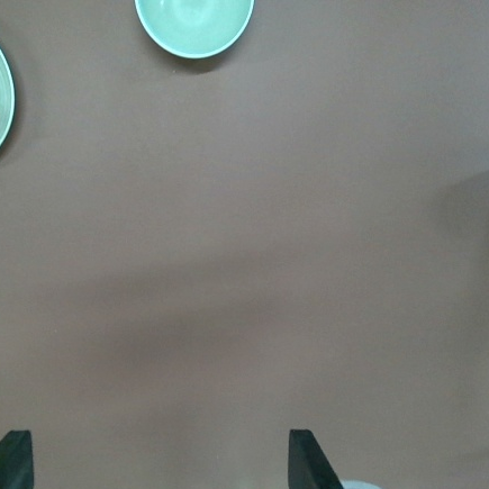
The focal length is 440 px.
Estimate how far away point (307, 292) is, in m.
0.63
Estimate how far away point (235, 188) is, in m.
0.59
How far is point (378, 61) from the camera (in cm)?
55.4
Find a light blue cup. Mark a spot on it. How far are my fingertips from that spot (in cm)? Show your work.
Where the fingertips would meet: pixel (161, 439), depth ≈ 16.4 cm
Light blue cup: pixel (193, 28), depth ≈ 52.4 cm
Forward = object depth - fingertip depth = 52.4 - 16.4 = 36.0 cm
Right of the fingertips ≈ 1.6 cm
Down from the fingertips ≈ -36.0 cm
Total distance = sqrt(forward^2 + right^2 + down^2) = sqrt(36.0^2 + 1.6^2 + (-36.0)^2) = 50.9 cm
